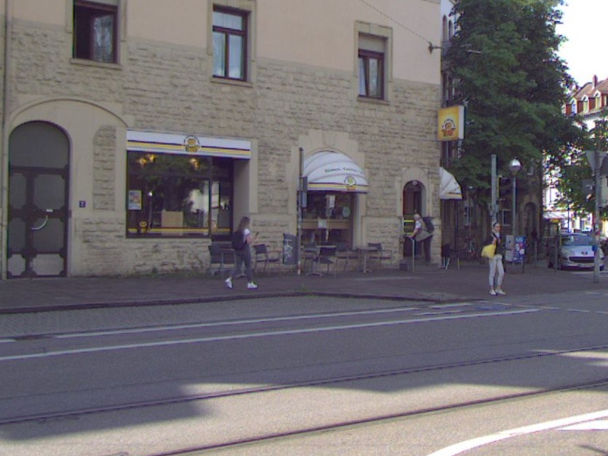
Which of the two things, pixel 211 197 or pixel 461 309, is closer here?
pixel 461 309

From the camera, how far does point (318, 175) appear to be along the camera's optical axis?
21.8 meters

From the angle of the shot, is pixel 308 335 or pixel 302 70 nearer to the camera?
pixel 308 335

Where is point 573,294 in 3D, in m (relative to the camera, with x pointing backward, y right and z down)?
(-17.44, 6.11, 1.43)

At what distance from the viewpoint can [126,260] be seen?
1940 cm

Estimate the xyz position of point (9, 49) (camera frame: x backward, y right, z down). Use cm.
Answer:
(-1777, -679, -397)

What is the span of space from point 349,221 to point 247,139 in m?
4.33

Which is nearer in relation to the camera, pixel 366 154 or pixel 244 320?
pixel 244 320

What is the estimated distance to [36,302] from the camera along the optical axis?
45.8ft

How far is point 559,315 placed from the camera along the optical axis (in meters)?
13.1

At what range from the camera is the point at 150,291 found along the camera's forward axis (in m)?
15.7

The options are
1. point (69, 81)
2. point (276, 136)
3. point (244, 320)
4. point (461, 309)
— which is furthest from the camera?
point (276, 136)

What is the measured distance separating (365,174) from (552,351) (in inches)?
606

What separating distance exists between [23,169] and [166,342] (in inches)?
384

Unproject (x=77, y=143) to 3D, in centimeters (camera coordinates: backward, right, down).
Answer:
(-1872, -548, -197)

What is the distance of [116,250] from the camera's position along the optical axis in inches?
757

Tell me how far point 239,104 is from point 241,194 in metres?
2.39

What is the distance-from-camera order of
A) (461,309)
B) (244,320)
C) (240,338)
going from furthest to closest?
1. (461,309)
2. (244,320)
3. (240,338)

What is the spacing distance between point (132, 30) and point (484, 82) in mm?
18291

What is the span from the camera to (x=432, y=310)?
14.1m

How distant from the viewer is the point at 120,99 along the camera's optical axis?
63.3 feet

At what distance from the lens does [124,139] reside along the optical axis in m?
19.3

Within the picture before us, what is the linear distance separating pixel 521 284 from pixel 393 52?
856cm
